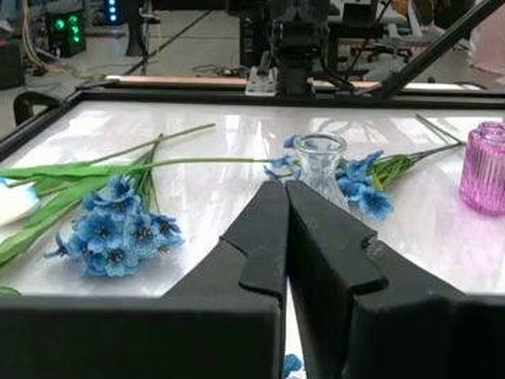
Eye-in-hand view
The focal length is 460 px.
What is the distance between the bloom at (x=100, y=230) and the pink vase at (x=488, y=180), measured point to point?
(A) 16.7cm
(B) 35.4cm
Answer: B
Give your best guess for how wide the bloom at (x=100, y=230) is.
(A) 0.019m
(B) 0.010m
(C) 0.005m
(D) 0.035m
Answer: D
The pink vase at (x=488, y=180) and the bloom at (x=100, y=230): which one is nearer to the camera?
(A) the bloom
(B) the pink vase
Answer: A
